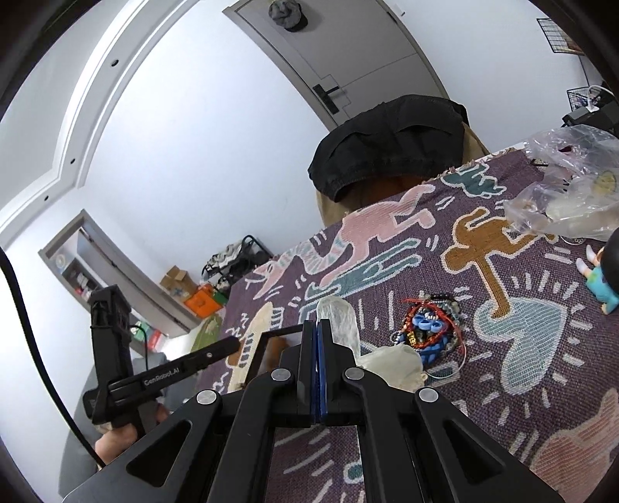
The surface at (292, 238) or the surface at (462, 403): which one is nearer the camera?
Answer:
The surface at (462, 403).
Give the depth of the surface at (174, 322) relative to the camera.
Answer:
2.61 m.
What's the as-the-crow-flies distance from the surface at (301, 136) to the box at (271, 340)?
Answer:
1.50 m.
